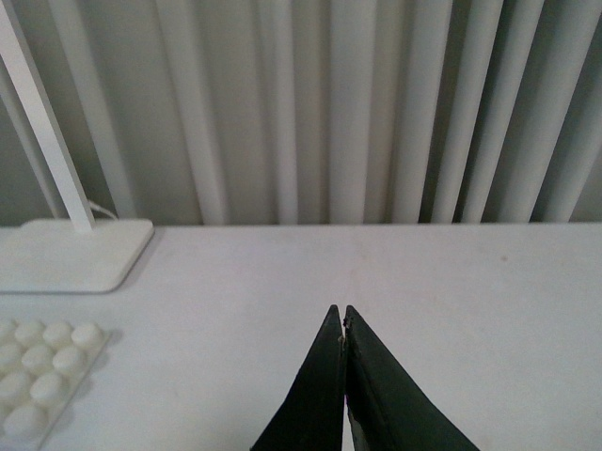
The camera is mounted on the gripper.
Of the spot at (261, 331) and the spot at (137, 136), the more remote from the camera is the spot at (137, 136).
Of the spot at (546, 340) and the spot at (180, 242), the more remote from the camera is the spot at (180, 242).
Of the spot at (469, 229) and the spot at (15, 387), the more remote from the camera is the spot at (469, 229).
Measured from the camera, the spot at (548, 376) is 37.6 cm away.
Taking depth into account, the spot at (469, 229) and the spot at (546, 340) are 24.4 cm apart.
